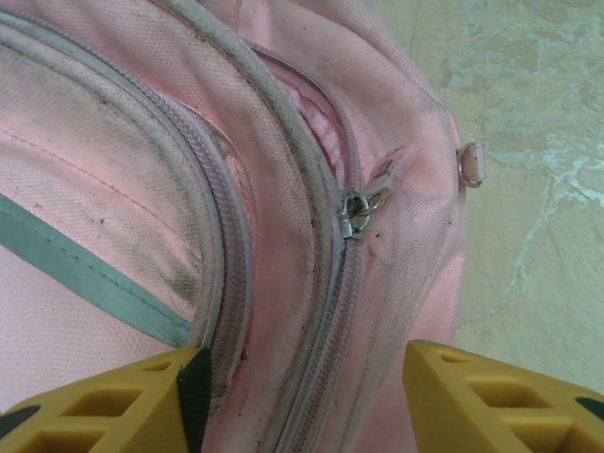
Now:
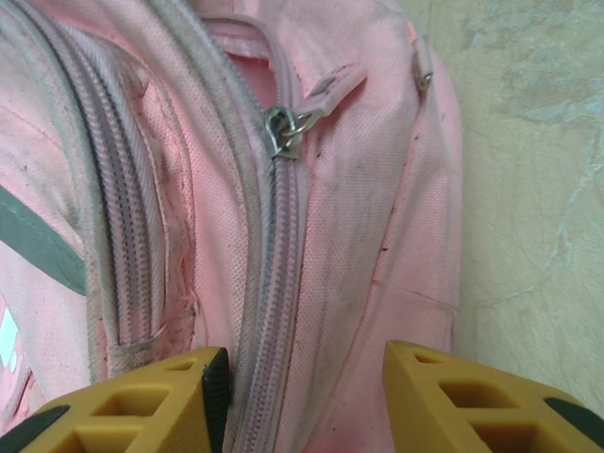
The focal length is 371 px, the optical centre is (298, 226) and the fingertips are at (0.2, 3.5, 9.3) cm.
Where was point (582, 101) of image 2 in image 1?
[541, 152]
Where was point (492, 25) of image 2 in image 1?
[468, 70]
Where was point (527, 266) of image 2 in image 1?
[490, 292]
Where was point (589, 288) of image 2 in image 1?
[539, 313]
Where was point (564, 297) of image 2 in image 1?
[520, 321]
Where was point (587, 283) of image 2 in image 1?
[538, 309]
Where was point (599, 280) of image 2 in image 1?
[548, 307]
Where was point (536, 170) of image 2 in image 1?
[501, 207]
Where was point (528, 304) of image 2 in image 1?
[490, 325]
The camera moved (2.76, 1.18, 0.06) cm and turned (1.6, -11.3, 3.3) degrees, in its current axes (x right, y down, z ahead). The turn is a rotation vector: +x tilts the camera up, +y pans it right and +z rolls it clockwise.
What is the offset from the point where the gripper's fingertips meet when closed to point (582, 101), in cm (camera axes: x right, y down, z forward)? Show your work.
In image 1: (541, 152)
Lens distortion: small
Without the rotation = (541, 152) rotated by (-1.6, 11.3, -3.3) degrees = (655, 133)
Shift in x = 655 - 582 = 73 px
Pixels from centre = 655 - 298 = 357 px
Depth = (focal length × move right - pixels from centre × move ahead) / shift = (371 × 2.76 - 357 × 0.06) / 73 = (1023.96 - 21.42) / 73 = 1002.54 / 73 = 13.7 cm
Right of the camera = (x - centre x) × depth / focal length = (582 - 298) × 13.7 / 371 = 10.5 cm
Down from the camera = (y - centre y) × depth / focal length = (101 - 226) × 13.7 / 371 = -4.6 cm
Offset = (right, down, depth) - fingertips = (10.5, -4.6, 13.7) - (0.2, 3.5, 9.3) = (10.3, -8.1, 4.4) cm
Would the fingertips close on that exact spot? no
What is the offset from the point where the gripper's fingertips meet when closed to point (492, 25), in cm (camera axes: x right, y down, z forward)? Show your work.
In image 1: (468, 70)
Lens distortion: small
Without the rotation = (468, 70) rotated by (-1.6, 11.3, -3.3) degrees = (553, 52)
Shift in x = 553 - 492 = 61 px
Pixels from centre = 553 - 298 = 255 px
Depth = (focal length × move right - pixels from centre × move ahead) / shift = (371 × 2.76 - 255 × 0.06) / 61 = (1023.96 - 15.3) / 61 = 1008.66 / 61 = 16.5 cm
Right of the camera ≈ 8.8 cm
Down from the camera ≈ -9.1 cm
Offset = (right, down, depth) - fingertips = (8.8, -9.1, 16.5) - (0.2, 3.5, 9.3) = (8.6, -12.6, 7.2) cm
Would the fingertips close on that exact spot? no
